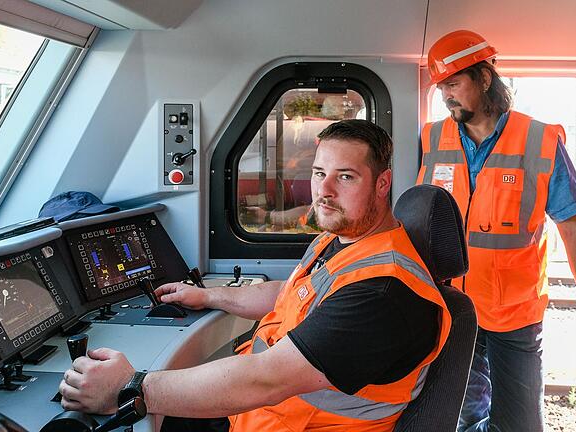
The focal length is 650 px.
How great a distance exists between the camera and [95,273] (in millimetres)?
2457

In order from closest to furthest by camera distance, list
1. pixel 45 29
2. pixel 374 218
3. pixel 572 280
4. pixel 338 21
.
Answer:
pixel 374 218
pixel 45 29
pixel 338 21
pixel 572 280

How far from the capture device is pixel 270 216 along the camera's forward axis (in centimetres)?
325

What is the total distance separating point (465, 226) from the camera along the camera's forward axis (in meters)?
2.42

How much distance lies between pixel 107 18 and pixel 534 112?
2.03m

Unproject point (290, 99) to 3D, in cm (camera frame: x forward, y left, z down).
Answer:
(317, -1, -57)

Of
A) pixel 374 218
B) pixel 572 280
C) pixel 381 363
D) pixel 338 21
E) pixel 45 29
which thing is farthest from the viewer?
pixel 572 280

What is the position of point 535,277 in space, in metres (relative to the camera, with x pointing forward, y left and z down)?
(2.37, -0.90, 0.22)

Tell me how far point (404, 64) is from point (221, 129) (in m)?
0.92

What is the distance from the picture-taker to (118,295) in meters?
2.54

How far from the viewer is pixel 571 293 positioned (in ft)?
13.3

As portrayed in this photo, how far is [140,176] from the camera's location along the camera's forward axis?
3.08m

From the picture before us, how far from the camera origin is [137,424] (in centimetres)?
145

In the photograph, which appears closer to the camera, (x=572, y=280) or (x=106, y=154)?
(x=106, y=154)

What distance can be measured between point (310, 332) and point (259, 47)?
195cm

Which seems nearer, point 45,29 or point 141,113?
point 45,29

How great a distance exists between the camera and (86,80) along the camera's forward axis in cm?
295

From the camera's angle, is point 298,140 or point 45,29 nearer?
point 45,29

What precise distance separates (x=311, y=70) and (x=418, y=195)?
1.60m

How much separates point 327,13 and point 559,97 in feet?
3.94

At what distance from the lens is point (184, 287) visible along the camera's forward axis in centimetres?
241

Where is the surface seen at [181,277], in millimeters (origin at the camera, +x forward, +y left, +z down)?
(2956, 489, 282)

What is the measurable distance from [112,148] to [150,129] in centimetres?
20
